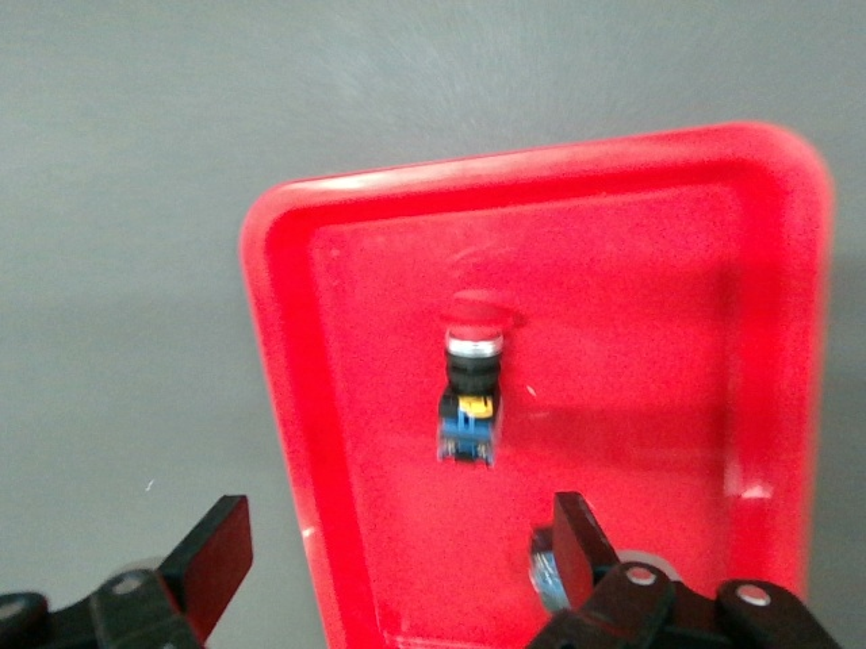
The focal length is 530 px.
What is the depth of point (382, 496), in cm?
32.7
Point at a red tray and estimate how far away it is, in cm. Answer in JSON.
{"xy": [291, 406], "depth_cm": 29.5}
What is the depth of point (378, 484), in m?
0.33
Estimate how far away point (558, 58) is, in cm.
23.7
